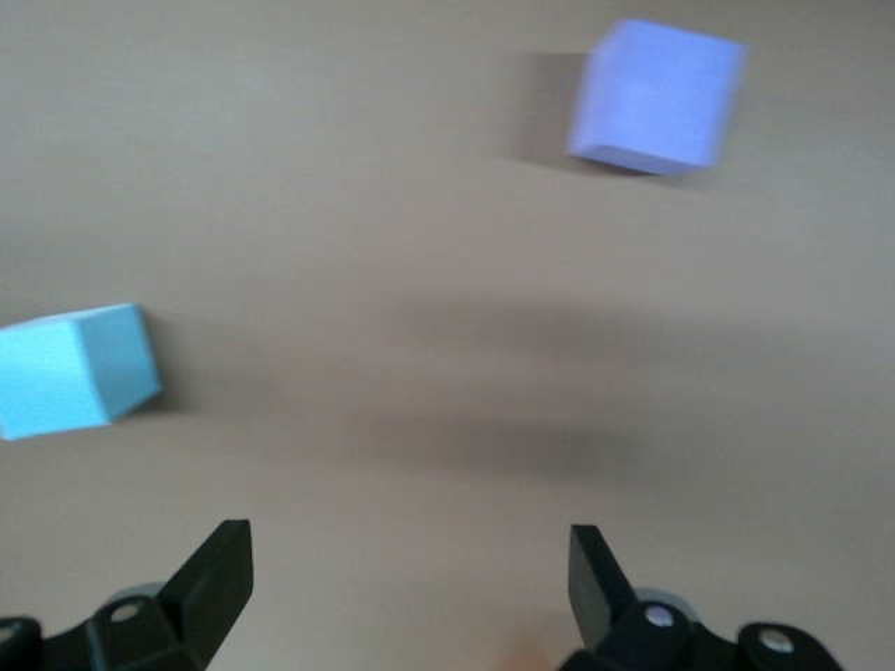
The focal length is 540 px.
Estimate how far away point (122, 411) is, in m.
0.319
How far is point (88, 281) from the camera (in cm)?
34.3
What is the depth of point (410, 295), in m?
0.350
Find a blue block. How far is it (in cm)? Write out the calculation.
Pixel: (76, 369)
Opposite edges: (65, 315), (83, 426)
Apparent span = √((83 - 65)² + (426 - 315)²) = 112 px
Physical span ≈ 6.4 cm
Depth = focal length · physical span / apparent span = 540 · 6.4 / 112 = 30.9 cm
